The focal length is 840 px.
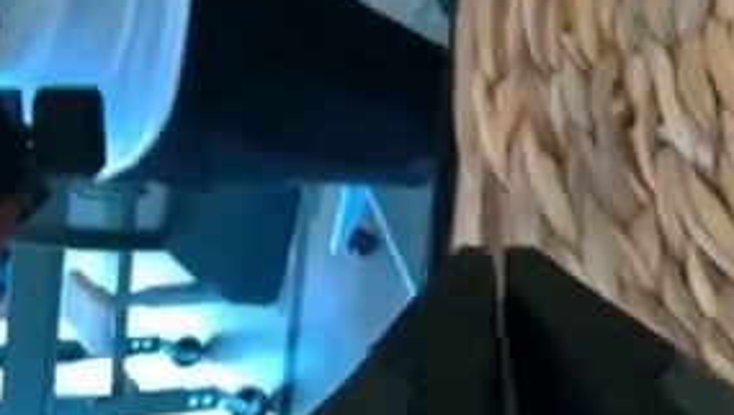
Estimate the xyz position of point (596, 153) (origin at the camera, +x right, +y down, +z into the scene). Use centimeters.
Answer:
(7.2, -1.7, 25.8)

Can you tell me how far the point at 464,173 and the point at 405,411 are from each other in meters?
0.265

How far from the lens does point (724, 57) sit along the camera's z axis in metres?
0.214

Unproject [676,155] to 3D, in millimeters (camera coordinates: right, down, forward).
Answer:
(86, -14, 228)

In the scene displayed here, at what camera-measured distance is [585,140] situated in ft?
0.864

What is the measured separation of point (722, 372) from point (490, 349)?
0.527ft

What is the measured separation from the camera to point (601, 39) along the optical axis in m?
0.257

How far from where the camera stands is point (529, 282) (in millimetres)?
91

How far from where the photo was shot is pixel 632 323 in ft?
0.263

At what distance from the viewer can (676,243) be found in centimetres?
22.9

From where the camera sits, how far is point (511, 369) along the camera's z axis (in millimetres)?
90

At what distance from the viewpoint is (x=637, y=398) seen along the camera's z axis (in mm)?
66

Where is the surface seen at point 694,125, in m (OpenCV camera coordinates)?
(0.089, -0.022, 0.222)

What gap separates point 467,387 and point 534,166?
0.226 m

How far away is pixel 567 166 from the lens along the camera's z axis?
0.900ft
